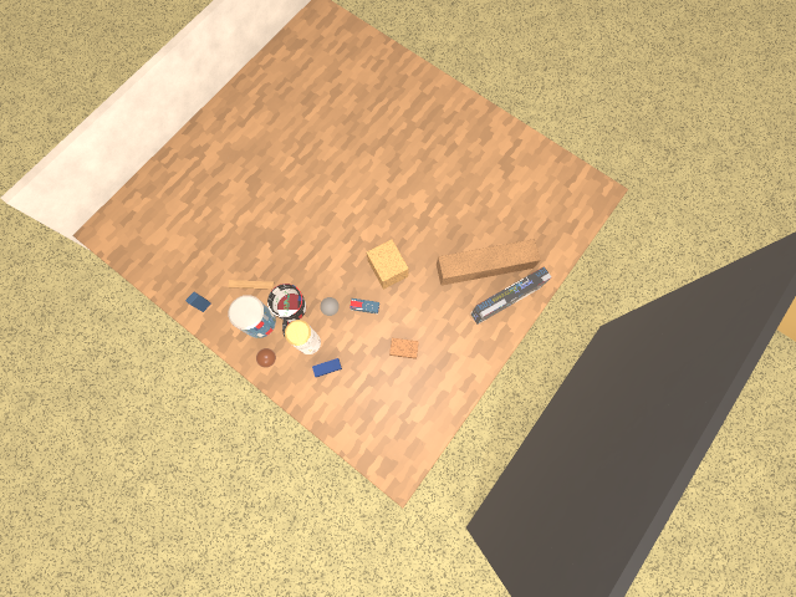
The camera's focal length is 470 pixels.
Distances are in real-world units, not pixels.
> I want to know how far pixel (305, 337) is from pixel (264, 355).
0.141 m
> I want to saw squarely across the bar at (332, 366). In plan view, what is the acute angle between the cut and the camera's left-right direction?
72 deg
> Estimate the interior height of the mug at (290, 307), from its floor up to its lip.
0.067 m
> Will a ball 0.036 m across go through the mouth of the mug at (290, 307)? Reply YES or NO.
YES
